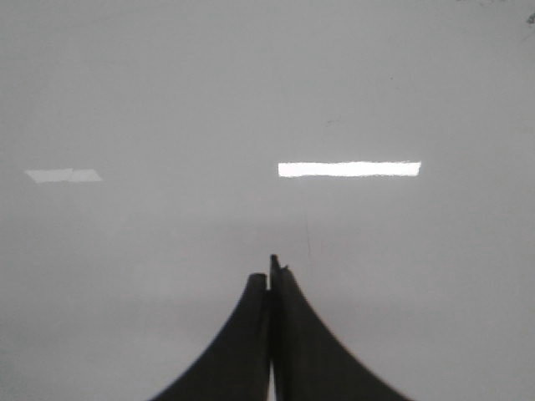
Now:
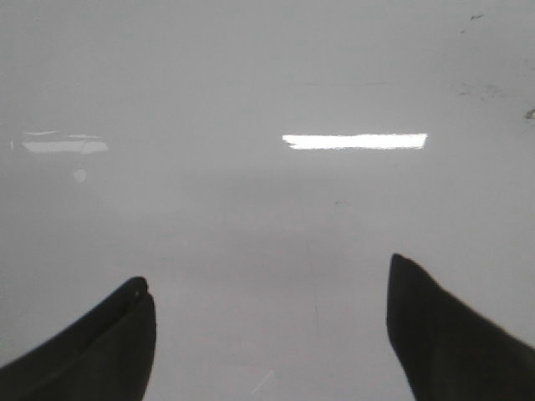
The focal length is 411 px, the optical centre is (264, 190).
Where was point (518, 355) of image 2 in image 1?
on the gripper
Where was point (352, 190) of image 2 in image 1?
[345, 105]
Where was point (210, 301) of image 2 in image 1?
[189, 233]
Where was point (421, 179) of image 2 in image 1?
[420, 91]
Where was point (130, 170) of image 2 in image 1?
[104, 94]
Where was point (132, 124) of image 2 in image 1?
[107, 45]
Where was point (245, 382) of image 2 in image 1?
hidden
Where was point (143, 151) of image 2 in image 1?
[118, 74]
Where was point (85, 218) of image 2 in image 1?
[53, 148]
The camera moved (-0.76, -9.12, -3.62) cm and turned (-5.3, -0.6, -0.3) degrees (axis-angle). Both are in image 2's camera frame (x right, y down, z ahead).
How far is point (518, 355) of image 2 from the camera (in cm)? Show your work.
Match in image 1: it moves with the camera, so can't triangulate
Depth ≈ 7.1 cm
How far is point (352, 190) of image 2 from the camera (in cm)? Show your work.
Match in image 1: (345, 105)
Lens distortion: small
With the camera's turn undone = (345, 105) rotated by (5.3, 0.6, 0.3) degrees = (352, 65)
Disparity in y = 65 − 190 = -125 px
Pixels from centre = 65 − 190 = -125 px
Depth = (focal length × move down − pixels from centre × move ahead) / disparity = (411 × (-9.12) − (-125) × (-3.62)) / (-125) = (-3748.32 − 452.5) / (-125) = -4200.82 / (-125) = 33.6 cm
